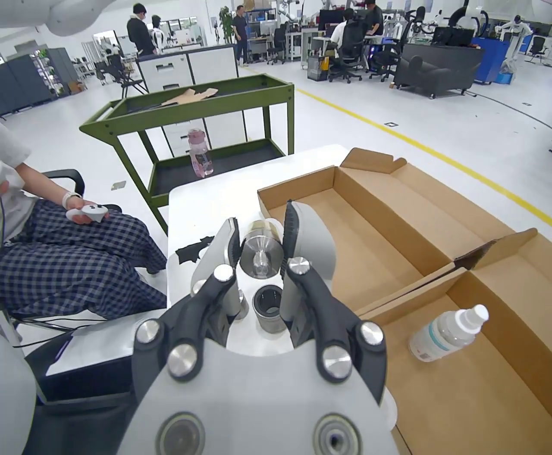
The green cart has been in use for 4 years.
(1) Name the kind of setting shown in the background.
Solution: a large open workshop or lab
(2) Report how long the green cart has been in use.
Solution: 4 years
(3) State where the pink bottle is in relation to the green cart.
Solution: The pink bottle is on the lower shelf of the green cart.
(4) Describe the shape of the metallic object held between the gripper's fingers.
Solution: round, cylindrical
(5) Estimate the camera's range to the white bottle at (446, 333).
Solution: 205 mm
